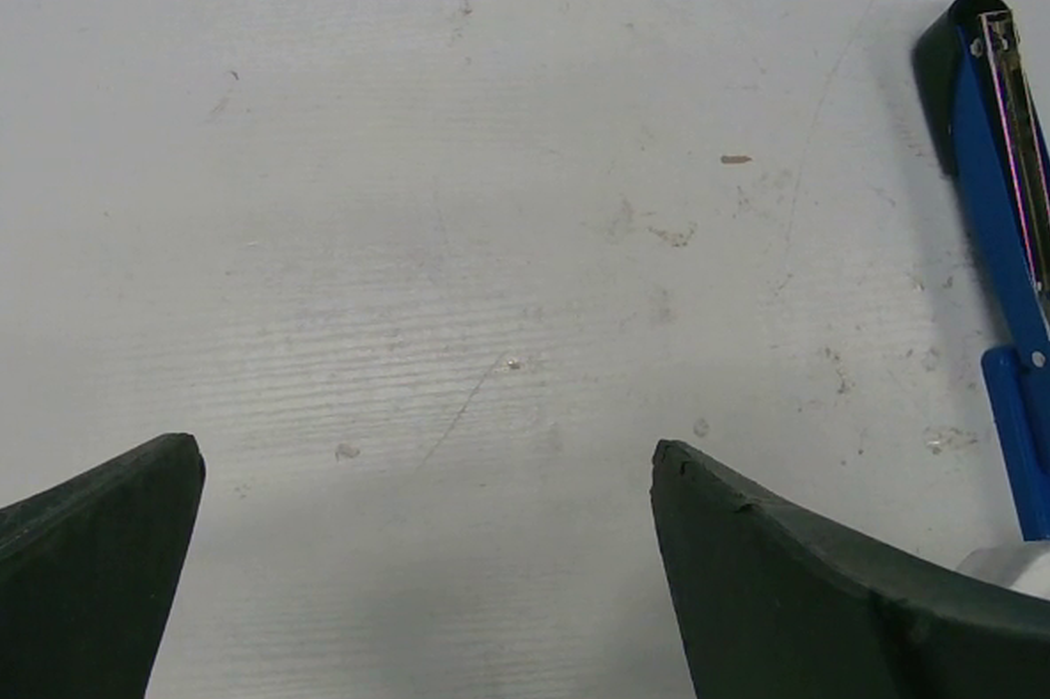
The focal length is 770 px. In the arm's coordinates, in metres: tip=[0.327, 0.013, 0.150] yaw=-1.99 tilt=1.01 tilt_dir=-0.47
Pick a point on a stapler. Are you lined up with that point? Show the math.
Stapler: pixel (1026, 236)
Spot straight below the gripper: (412, 456)
Gap right in the image ≈ 0.229 m
Gap up in the image ≈ 0.082 m
Image right, in the arm's axes = (cos(yaw), sin(yaw)) = (cos(-1.99), sin(-1.99)) = (-0.407, -0.913)
Image up, in the arm's axes = (-sin(yaw), cos(yaw)) = (0.913, -0.407)
Move = gap right × image right + gap up × image up = 0.229 × (-0.407, -0.913) + 0.082 × (0.913, -0.407) = (-0.018, -0.242) m
New position = tip + move = (0.327, 0.013) + (-0.018, -0.242) = (0.309, -0.229) m
Distance to move = √((-0.018)² + (-0.242)²) = 0.243 m
Lined up (within 0.02 m)? 0.243 ≥ 0.02, so no
